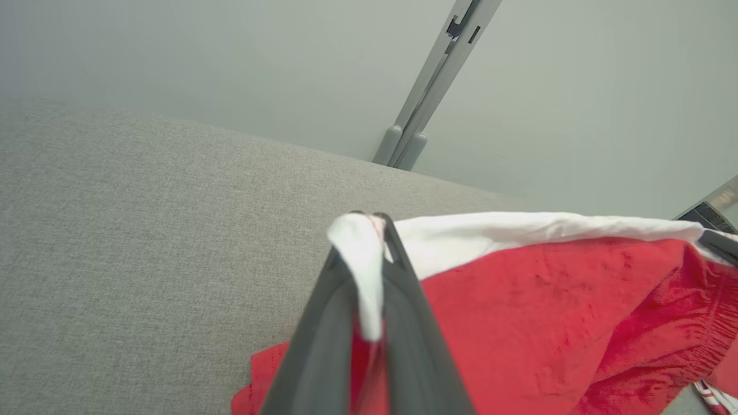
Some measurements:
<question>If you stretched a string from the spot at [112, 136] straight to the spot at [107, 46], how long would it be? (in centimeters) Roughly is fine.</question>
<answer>44 cm</answer>
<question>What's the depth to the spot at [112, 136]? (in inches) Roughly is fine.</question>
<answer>11 in</answer>
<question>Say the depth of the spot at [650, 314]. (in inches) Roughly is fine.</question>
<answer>8 in</answer>
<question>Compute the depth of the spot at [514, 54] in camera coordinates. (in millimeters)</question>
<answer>661 mm</answer>
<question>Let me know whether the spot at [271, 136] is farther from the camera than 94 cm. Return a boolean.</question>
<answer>false</answer>
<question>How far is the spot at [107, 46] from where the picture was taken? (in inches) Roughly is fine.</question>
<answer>22 in</answer>
